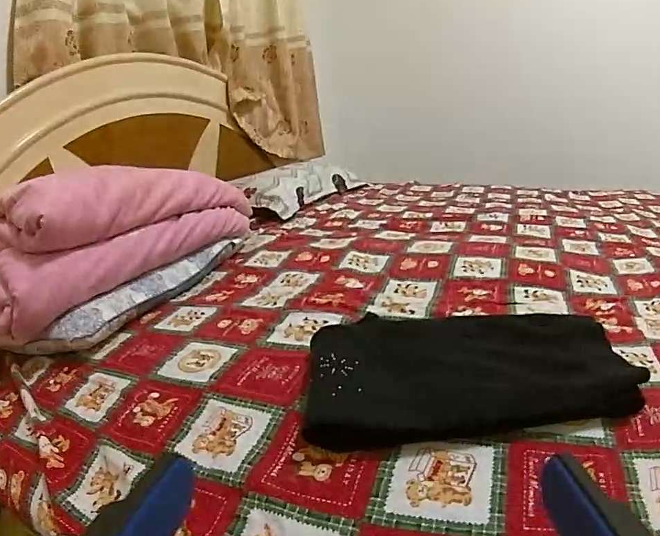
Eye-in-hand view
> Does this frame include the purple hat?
Nope
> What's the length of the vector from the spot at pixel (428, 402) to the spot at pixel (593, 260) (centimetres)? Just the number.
56
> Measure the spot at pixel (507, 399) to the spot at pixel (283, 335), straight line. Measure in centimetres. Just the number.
28
